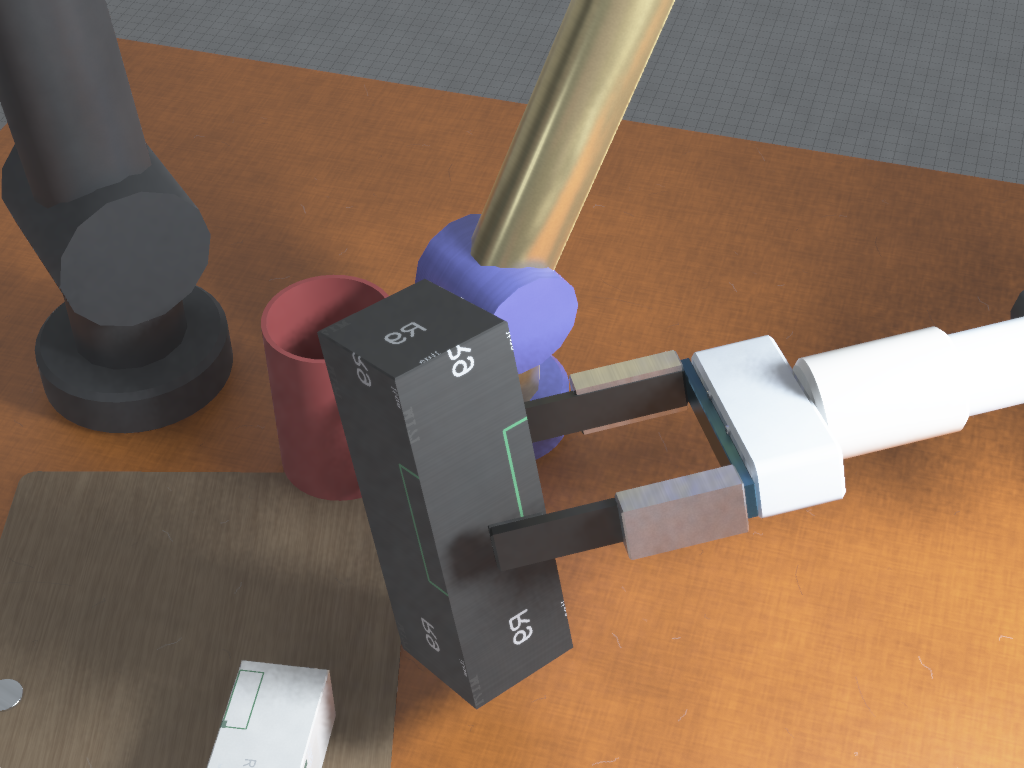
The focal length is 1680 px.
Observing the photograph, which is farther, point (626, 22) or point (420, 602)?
point (626, 22)

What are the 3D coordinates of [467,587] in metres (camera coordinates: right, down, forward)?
(-0.021, 0.098, 0.808)

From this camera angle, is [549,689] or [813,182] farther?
[813,182]

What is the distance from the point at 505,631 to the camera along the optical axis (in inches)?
32.85

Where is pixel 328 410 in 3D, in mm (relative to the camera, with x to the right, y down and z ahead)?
(-105, 15, 963)

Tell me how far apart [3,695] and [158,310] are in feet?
0.807

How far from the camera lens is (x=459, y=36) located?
2.655 m

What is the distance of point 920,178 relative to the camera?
4.092 ft

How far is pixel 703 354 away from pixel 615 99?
0.504ft

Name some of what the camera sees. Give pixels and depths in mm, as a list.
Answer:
- box (447, 484): 778 mm

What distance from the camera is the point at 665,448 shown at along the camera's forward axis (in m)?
1.046

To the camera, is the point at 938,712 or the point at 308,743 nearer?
the point at 308,743

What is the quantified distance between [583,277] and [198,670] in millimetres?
404

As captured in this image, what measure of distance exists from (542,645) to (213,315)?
0.363m

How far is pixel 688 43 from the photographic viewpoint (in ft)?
8.631

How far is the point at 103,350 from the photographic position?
1.045 metres

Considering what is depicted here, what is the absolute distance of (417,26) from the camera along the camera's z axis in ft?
8.787

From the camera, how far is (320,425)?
3.187 feet
